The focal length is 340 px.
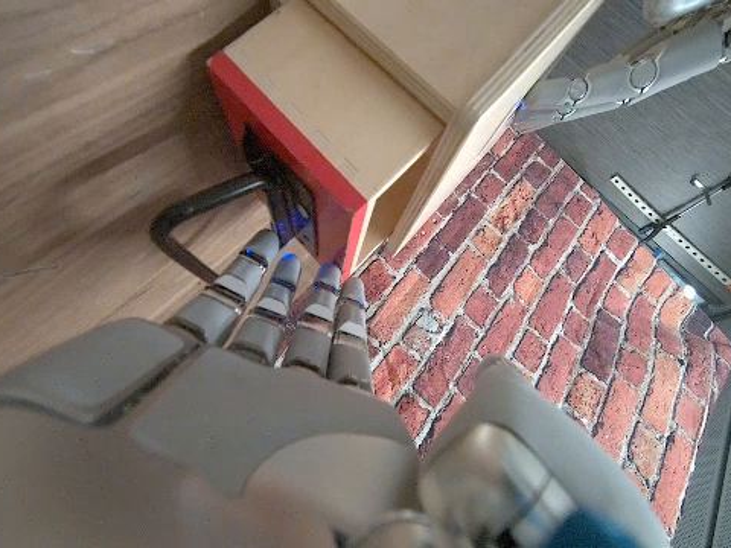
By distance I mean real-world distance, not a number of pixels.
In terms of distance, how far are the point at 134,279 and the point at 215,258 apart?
6.9 cm

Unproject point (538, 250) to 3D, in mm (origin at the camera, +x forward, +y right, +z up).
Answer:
(866, 428, 53)

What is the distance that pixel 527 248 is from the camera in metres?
0.86

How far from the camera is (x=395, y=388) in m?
0.63

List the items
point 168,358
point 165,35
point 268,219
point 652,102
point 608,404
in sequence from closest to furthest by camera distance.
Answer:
point 168,358 < point 165,35 < point 268,219 < point 608,404 < point 652,102

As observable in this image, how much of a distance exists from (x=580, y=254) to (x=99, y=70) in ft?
3.33

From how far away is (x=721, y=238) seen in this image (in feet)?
5.69

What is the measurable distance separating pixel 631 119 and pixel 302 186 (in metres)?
2.07

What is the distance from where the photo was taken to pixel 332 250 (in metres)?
0.16

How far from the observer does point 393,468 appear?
0.207ft

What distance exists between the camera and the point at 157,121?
0.488 feet

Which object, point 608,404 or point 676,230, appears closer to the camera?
point 608,404

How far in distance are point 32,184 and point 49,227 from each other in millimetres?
23

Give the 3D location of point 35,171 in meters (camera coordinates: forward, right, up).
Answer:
(0.121, -0.123, 0.035)

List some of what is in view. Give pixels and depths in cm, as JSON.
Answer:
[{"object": "black handle", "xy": [217, 197], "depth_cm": 13.7}]

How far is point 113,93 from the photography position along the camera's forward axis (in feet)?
0.41

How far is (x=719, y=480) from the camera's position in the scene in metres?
1.38

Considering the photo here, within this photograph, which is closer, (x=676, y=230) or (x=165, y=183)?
(x=165, y=183)
